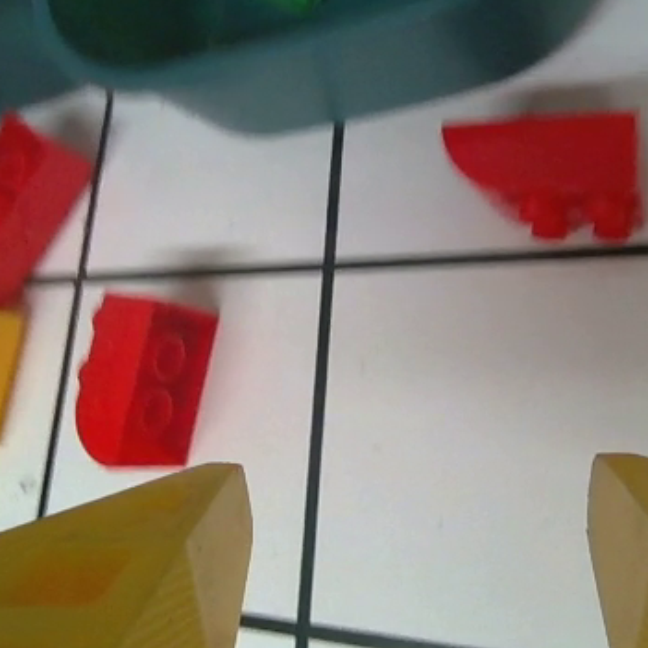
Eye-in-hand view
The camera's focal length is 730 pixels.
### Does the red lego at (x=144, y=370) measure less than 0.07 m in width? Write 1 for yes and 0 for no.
1

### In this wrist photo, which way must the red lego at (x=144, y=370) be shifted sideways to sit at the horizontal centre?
right

